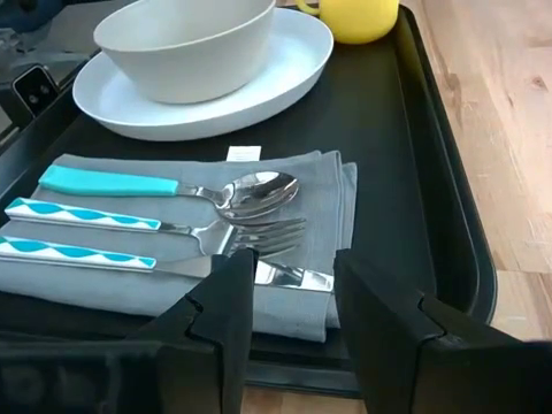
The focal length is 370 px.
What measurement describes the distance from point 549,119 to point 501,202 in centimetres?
10.1

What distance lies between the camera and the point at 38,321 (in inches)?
8.12

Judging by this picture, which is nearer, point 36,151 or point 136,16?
point 36,151

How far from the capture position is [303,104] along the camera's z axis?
32.9 cm

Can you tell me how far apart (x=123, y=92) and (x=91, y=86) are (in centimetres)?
3.2

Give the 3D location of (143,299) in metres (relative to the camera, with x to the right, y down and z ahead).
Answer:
(-0.073, 0.050, 0.202)

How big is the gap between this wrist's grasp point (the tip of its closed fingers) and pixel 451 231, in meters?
0.13

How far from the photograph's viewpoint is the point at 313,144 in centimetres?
28.9

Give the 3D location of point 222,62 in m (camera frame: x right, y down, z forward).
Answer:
(-0.045, -0.120, 0.309)

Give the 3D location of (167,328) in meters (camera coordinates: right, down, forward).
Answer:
(-0.018, 0.020, 0.062)

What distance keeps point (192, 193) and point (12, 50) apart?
3.31m

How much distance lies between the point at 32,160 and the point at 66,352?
34.1 cm

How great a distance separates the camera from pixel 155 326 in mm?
63

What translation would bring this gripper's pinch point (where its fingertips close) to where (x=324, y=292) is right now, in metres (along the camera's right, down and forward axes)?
(0.017, 0.024, 0.080)

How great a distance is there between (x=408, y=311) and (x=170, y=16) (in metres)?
0.43

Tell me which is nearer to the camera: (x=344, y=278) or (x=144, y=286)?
(x=344, y=278)

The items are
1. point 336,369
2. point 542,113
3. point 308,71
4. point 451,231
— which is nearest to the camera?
point 336,369

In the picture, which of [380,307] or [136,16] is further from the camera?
[136,16]

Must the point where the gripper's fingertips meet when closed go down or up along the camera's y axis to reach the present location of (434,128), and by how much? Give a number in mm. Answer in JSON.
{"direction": "up", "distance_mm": 72}

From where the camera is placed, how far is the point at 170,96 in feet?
1.06

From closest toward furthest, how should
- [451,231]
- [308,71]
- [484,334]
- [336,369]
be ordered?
1. [484,334]
2. [336,369]
3. [451,231]
4. [308,71]

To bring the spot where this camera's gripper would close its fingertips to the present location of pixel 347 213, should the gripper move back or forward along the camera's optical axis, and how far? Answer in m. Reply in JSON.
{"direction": "forward", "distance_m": 0.120}

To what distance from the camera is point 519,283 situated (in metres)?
0.19

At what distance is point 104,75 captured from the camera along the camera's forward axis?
0.38 metres

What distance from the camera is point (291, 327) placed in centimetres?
17.8

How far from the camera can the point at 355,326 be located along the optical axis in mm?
87

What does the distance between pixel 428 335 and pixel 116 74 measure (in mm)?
403
